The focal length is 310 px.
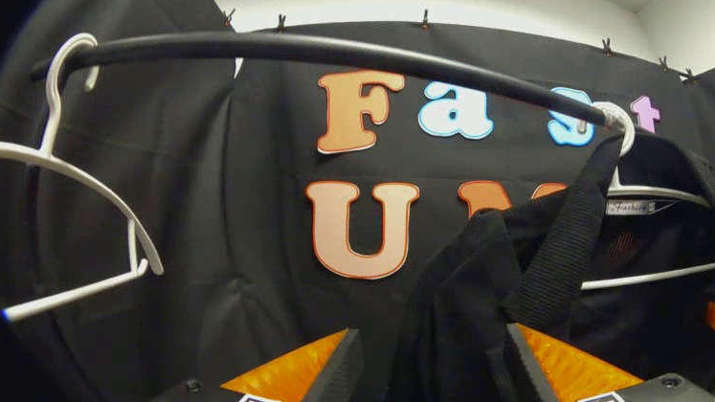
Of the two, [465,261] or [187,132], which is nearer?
[465,261]

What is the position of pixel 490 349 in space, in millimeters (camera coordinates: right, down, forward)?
(97, 136, 199)

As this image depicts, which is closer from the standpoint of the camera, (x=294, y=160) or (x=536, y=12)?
(x=294, y=160)

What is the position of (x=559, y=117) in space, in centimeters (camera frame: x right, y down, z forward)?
(62.2, -30.6, 77.6)

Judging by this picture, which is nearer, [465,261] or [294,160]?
[465,261]

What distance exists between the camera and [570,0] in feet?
4.88

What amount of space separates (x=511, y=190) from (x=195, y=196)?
2.950 feet

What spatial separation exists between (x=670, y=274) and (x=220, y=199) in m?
1.00

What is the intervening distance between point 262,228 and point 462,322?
2.562 ft

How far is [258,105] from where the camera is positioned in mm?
957

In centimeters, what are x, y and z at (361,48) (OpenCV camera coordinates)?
(-0.3, -10.0, 15.9)

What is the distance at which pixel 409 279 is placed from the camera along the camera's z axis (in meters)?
0.82

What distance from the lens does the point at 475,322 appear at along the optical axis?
21.8cm

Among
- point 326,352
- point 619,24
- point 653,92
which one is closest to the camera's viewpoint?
point 326,352

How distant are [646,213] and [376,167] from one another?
71.4cm

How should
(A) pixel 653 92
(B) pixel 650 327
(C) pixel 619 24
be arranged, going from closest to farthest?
(B) pixel 650 327 < (A) pixel 653 92 < (C) pixel 619 24

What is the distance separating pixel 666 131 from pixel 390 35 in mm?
1119

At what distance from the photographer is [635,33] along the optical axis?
146.4cm

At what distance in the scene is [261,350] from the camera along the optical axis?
82.4cm

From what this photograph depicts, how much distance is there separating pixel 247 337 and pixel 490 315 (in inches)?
32.61

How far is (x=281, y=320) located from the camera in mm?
883

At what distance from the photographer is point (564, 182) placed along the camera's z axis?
765 mm

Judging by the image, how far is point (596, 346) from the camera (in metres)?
0.20
